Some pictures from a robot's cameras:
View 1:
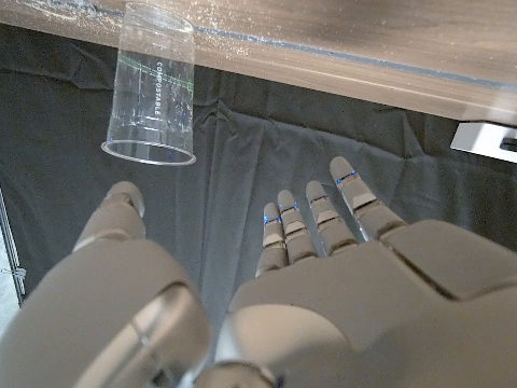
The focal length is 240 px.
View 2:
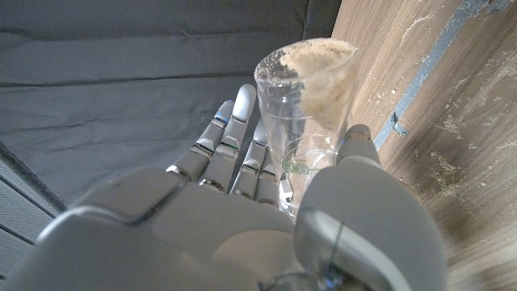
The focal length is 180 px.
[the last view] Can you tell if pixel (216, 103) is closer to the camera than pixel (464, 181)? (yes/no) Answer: No.
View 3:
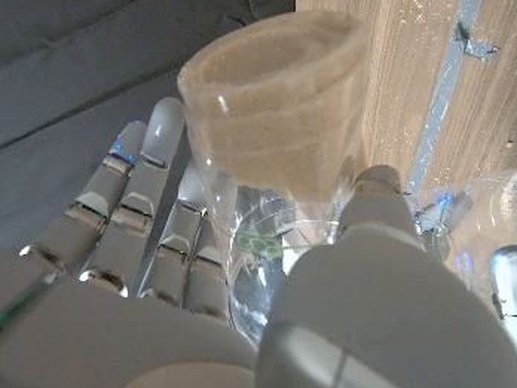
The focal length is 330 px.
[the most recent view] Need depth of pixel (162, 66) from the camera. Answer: The distance between the camera and pixel (162, 66) comes out to 48.4 centimeters.
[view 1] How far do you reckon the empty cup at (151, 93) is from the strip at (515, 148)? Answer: Between the empty cup at (151, 93) and the strip at (515, 148), the distance is 49.1 centimeters.
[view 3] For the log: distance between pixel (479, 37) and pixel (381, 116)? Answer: A straight line from pixel (479, 37) to pixel (381, 116) would be 14.6 centimeters long.
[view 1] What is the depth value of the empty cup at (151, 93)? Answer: The depth at the empty cup at (151, 93) is 22.1 centimeters.
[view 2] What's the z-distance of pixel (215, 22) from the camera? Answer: The depth at pixel (215, 22) is 39.8 centimeters.
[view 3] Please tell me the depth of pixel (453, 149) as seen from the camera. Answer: The depth at pixel (453, 149) is 41.3 centimeters.
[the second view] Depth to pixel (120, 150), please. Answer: The range from the camera to pixel (120, 150) is 52.5 centimeters.
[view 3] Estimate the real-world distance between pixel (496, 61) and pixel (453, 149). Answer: The direct distance between pixel (496, 61) and pixel (453, 149) works out to 9.3 centimeters.
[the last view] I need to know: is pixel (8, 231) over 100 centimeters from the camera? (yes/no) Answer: No.
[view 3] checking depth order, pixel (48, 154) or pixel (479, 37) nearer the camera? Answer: Of pixel (48, 154) and pixel (479, 37), nearest the camera position is pixel (479, 37).
